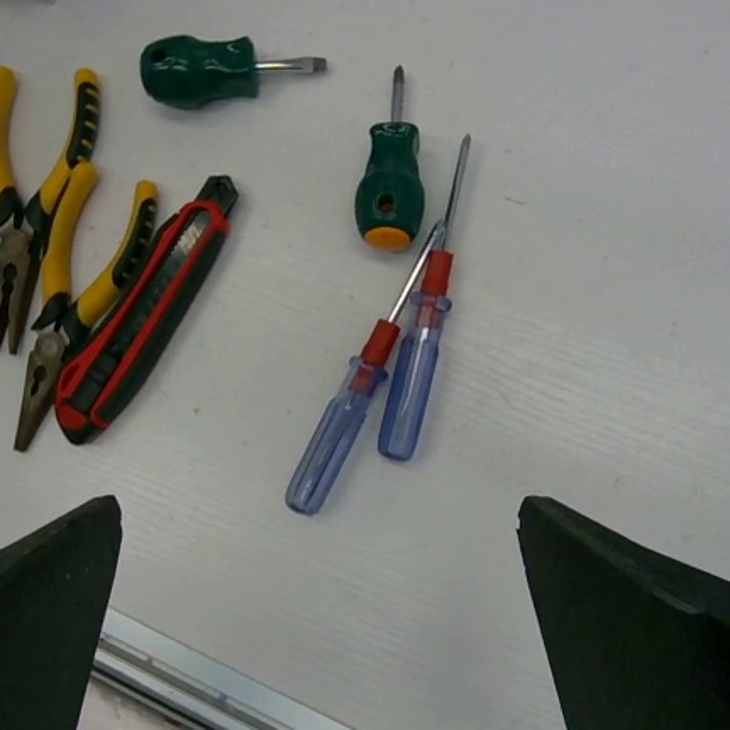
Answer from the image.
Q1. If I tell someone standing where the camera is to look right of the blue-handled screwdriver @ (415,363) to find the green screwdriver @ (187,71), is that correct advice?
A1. no

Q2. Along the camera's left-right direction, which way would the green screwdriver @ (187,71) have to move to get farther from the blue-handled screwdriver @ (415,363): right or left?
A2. left

